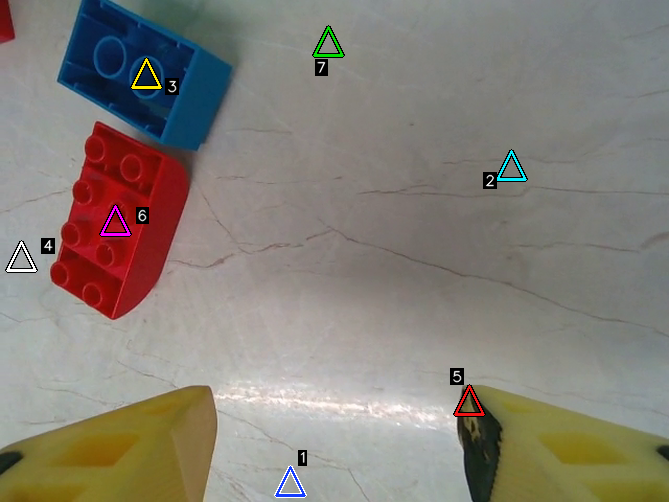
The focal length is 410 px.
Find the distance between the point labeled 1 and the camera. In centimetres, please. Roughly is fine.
16 cm.
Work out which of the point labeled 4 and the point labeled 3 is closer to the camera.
The point labeled 3.
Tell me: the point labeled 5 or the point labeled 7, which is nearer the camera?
The point labeled 5.
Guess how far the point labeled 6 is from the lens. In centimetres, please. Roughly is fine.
14 cm.
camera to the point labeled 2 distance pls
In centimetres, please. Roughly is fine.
12 cm.
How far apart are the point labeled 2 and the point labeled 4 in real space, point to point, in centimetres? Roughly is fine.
21 cm.
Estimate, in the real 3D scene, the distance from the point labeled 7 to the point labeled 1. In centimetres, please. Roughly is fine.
16 cm.
